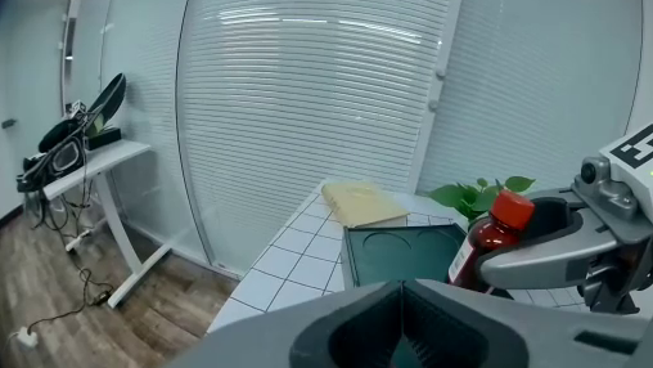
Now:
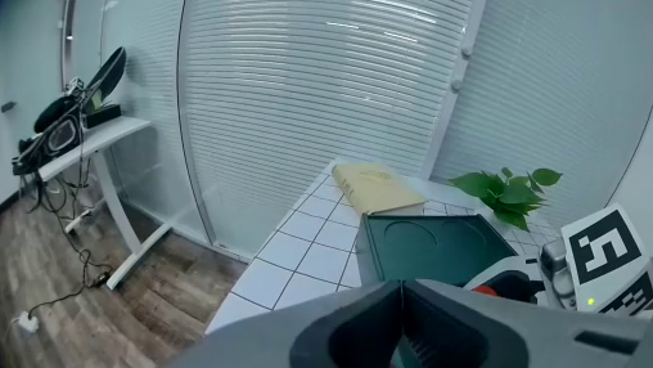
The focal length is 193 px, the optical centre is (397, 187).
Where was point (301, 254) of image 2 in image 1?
[292, 265]
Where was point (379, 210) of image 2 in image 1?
[363, 223]
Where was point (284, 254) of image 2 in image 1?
[277, 265]
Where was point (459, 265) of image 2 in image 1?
[433, 271]
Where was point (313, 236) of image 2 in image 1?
[302, 249]
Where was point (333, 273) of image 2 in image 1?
[320, 280]
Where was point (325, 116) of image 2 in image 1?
[315, 139]
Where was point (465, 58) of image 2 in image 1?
[440, 78]
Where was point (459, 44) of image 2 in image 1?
[436, 60]
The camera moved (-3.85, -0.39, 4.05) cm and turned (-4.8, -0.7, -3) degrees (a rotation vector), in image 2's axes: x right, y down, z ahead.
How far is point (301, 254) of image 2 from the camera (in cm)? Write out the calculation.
Same point in image 1: (292, 265)
Lens distortion: too large to triangulate
Depth ≈ 28.6 cm
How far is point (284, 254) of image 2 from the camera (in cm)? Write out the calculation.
Same point in image 1: (277, 265)
Lens distortion: too large to triangulate
Depth ≈ 27.5 cm
